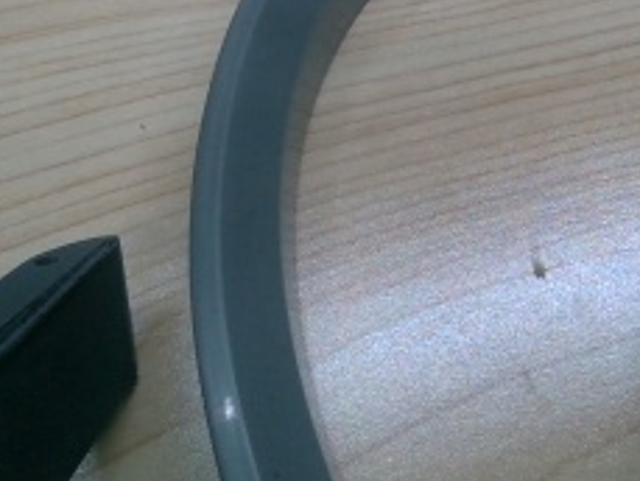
How far does the camera sit from point (x=18, y=48)? No need to be exact.
Answer:
In this image, the depth of point (x=18, y=48) is roughly 131 millimetres.
please estimate depth for point (x=473, y=432)
No need to be exact.
Answer:
Looking through the camera, point (x=473, y=432) is about 91 millimetres away.
Let me know how far beyond point (x=289, y=429) point (x=537, y=138) sits along the viewing direction. No need to be exact.
Answer:
The difference in camera distance, point (x=537, y=138) minus point (x=289, y=429), is 37 millimetres.
Give me the depth of point (x=588, y=479). No need to be exact.
Answer:
Relative to the camera, point (x=588, y=479) sits at a depth of 87 millimetres.
Estimate how far from the lens point (x=381, y=194) is. No need to be exact.
Answer:
The z-distance from the camera to point (x=381, y=194) is 110 millimetres.
